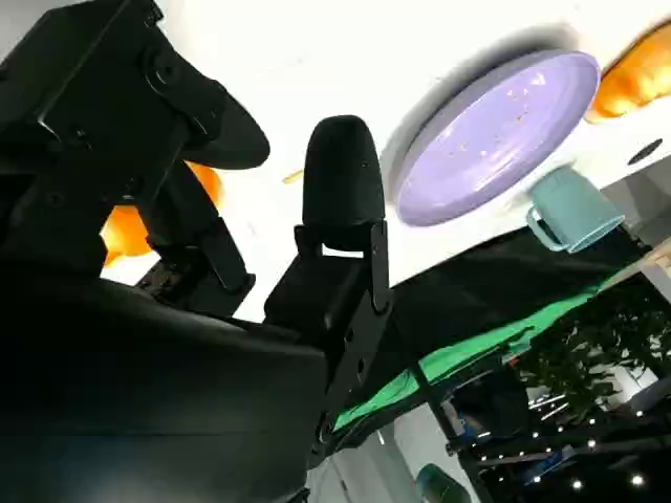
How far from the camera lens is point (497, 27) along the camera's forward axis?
26.9 cm

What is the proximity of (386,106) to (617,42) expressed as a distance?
22.6 centimetres

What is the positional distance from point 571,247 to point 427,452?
1.333m

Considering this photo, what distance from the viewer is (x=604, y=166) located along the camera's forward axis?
61.2 cm

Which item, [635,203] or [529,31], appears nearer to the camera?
[529,31]

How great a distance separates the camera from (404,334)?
0.928 metres

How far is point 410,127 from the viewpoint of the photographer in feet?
1.023

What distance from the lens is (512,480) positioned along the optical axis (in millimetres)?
5660

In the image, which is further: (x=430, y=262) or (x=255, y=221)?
(x=430, y=262)

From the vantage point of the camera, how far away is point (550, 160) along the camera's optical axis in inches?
19.55

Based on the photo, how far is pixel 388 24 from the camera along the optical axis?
0.754 ft

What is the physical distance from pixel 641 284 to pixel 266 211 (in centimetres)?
400.6

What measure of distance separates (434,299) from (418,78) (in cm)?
75.1

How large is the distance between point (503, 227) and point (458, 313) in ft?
1.239

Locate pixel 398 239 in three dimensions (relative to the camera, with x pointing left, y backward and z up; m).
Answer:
(-0.073, -0.478, 0.019)

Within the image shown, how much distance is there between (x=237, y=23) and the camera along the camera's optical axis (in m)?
0.191

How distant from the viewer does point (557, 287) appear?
1018mm

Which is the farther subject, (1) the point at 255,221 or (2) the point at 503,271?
(2) the point at 503,271

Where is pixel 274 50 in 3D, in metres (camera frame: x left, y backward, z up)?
(0.032, -0.212, 0.107)

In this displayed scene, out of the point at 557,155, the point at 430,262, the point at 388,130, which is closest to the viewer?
the point at 388,130

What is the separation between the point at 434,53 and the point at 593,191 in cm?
36.8

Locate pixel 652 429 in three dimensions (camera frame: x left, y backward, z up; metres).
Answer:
(-3.637, -4.677, -1.999)

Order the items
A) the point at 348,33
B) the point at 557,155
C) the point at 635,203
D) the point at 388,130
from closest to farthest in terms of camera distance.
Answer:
1. the point at 348,33
2. the point at 388,130
3. the point at 557,155
4. the point at 635,203
